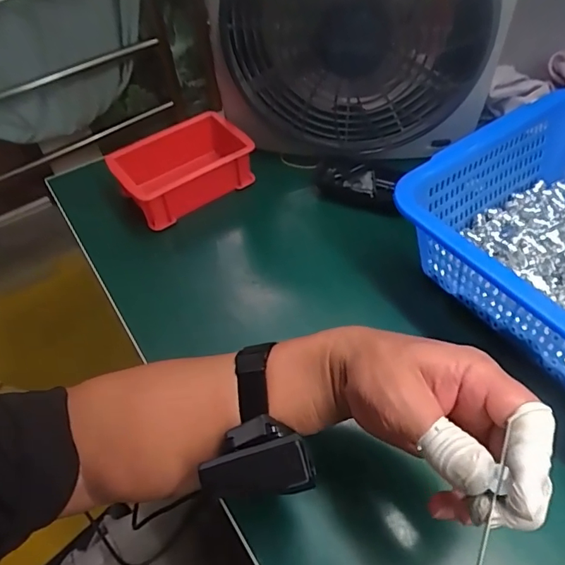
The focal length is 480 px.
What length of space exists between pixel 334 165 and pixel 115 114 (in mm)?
1270

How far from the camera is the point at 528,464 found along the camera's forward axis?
225 millimetres

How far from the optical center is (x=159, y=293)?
0.60 meters

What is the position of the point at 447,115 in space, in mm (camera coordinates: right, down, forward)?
(181, -183, 526)

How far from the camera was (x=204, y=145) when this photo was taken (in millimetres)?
614

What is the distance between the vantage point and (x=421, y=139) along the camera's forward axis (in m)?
0.56

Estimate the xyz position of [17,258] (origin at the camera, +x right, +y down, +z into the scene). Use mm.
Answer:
(-861, -77, 1562)

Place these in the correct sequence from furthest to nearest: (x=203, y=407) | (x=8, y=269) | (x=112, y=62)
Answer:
(x=8, y=269) → (x=112, y=62) → (x=203, y=407)

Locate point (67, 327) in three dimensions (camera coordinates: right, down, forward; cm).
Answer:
(-67.0, 14.1, 150.2)

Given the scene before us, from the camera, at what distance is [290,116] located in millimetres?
588

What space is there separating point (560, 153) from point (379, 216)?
20.1 centimetres

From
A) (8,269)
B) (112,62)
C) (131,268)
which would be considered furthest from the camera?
(8,269)

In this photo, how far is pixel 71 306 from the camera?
1.51m

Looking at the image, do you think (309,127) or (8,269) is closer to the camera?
(309,127)

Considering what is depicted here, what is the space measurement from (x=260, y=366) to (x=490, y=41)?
0.38m

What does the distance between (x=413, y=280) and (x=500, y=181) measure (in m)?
0.14

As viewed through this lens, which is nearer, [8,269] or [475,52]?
[475,52]

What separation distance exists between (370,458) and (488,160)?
0.983ft

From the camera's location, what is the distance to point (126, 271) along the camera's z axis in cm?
59.0

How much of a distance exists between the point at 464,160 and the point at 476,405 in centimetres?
26.0

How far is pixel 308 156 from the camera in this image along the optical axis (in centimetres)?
61.6

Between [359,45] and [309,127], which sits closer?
[359,45]

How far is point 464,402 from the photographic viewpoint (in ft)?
0.87
